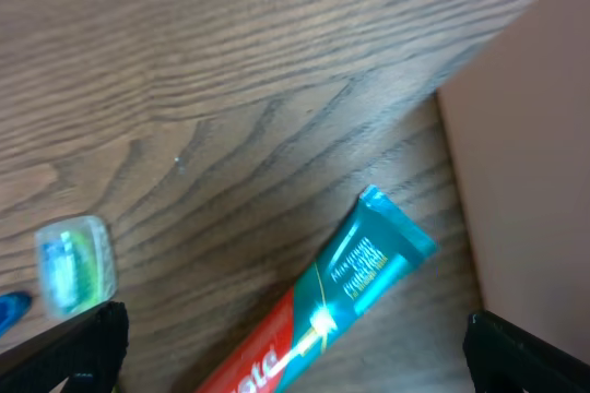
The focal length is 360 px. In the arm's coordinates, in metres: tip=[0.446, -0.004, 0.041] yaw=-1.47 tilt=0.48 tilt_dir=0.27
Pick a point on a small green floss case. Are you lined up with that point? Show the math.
Small green floss case: pixel (73, 265)
Spot straight below the gripper: (301, 287)
Offset right in the image ≈ -0.088 m
Offset up in the image ≈ 0.008 m
Image right, in the arm's axes = (cos(yaw), sin(yaw)) = (cos(-1.47), sin(-1.47)) = (0.101, -0.995)
Image up, in the arm's axes = (-sin(yaw), cos(yaw)) = (0.995, 0.101)
Move = offset right · image right + offset up · image up = -0.088 · (0.101, -0.995) + 0.008 · (0.995, 0.101) = (-0.001, 0.088) m
Target = tip + move = (0.446, -0.004) + (-0.001, 0.088) = (0.445, 0.084) m
Distance to move = √((-0.001)² + 0.088²) = 0.088 m
Lined up (within 0.02 m)? 0.088 ≥ 0.02, so no
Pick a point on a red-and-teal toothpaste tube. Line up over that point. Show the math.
Red-and-teal toothpaste tube: pixel (329, 304)
Spot straight below the gripper: (301, 287)
Offset right in the image ≈ 0.011 m
Offset up in the image ≈ -0.005 m
Image right, in the arm's axes = (cos(yaw), sin(yaw)) = (cos(-1.47), sin(-1.47)) = (0.101, -0.995)
Image up, in the arm's axes = (-sin(yaw), cos(yaw)) = (0.995, 0.101)
Move = offset right · image right + offset up · image up = 0.011 · (0.101, -0.995) + (-0.005) · (0.995, 0.101) = (-0.004, -0.011) m
Target = tip + move = (0.446, -0.004) + (-0.004, -0.011) = (0.442, -0.015) m
Distance to move = √((-0.004)² + (-0.011)²) = 0.012 m
Lined up before moving (within 0.02 m)? 0.012 < 0.02, so yes
